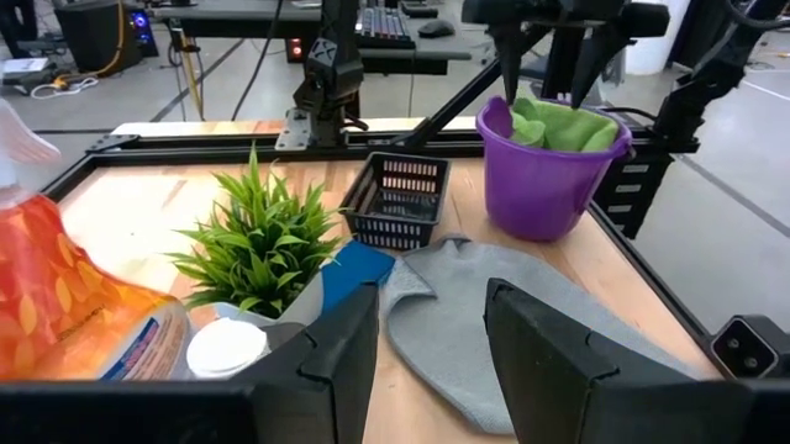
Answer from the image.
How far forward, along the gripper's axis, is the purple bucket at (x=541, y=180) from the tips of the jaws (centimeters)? 31.9 centimeters
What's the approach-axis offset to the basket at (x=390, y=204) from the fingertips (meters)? 0.429 meters
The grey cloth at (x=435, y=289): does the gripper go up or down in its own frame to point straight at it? Down
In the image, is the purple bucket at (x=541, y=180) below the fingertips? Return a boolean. False
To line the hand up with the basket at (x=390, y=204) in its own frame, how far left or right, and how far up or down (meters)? Left by 0.022 meters, down by 0.102 meters
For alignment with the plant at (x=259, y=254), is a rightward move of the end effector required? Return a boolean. False
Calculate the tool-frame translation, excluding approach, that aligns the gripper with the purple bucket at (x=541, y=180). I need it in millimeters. Right by 140 millimeters, down by 43 millimeters
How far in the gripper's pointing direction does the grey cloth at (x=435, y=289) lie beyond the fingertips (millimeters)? 264 millimeters
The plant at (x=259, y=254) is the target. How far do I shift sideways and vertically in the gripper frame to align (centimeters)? Left by 10.7 centimeters, down by 5.7 centimeters
